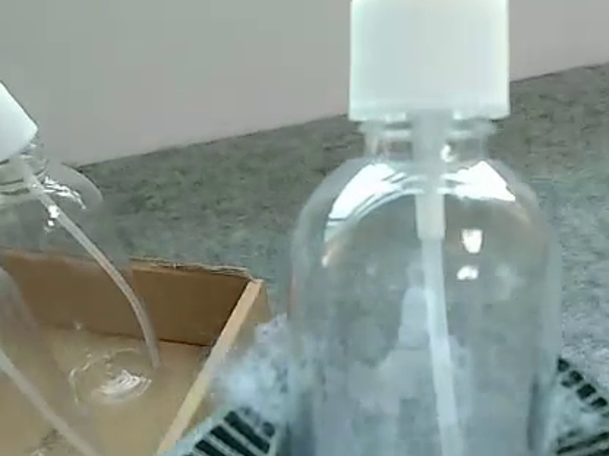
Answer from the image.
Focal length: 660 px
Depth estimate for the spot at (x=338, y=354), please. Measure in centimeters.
around 8.5cm
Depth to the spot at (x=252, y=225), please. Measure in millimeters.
around 351mm
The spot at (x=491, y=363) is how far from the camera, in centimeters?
around 8.5cm
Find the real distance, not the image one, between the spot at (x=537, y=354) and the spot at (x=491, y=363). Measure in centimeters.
around 0.9cm
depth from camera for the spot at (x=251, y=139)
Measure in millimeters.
around 432mm
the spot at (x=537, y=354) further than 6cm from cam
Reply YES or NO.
YES
